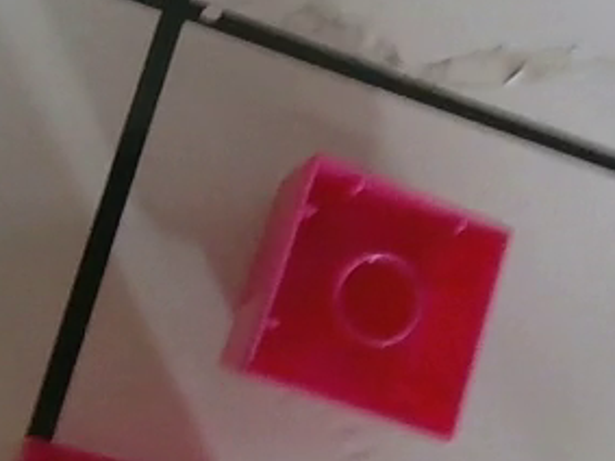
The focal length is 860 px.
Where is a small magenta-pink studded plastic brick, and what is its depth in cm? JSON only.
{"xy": [372, 298], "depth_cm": 12.7}
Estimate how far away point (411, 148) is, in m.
0.147
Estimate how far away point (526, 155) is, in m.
0.153
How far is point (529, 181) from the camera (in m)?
0.153
